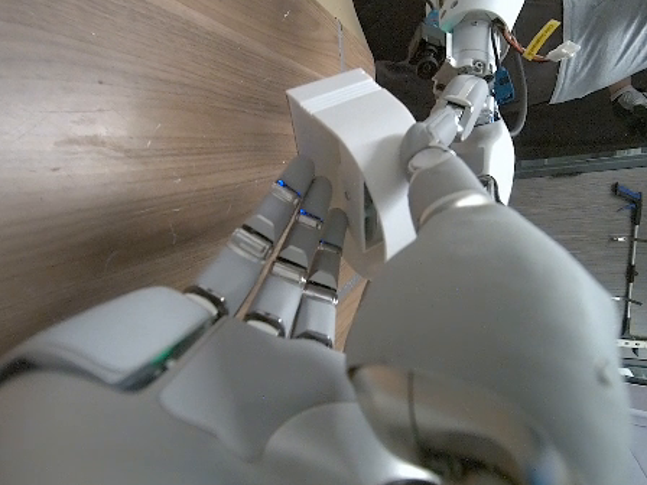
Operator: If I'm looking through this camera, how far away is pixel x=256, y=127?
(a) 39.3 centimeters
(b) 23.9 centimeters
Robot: (a) 39.3 centimeters
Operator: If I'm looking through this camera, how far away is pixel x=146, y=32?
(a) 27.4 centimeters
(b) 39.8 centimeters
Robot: (a) 27.4 centimeters
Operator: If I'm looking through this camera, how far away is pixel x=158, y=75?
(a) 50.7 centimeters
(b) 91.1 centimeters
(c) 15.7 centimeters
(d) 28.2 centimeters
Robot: (d) 28.2 centimeters
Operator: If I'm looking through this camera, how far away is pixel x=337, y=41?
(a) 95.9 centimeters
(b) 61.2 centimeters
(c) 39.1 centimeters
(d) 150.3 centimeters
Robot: (b) 61.2 centimeters
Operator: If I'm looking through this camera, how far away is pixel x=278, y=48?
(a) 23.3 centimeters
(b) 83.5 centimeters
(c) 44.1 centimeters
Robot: (c) 44.1 centimeters
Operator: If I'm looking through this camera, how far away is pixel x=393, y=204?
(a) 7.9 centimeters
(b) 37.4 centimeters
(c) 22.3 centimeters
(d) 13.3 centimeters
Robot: (d) 13.3 centimeters
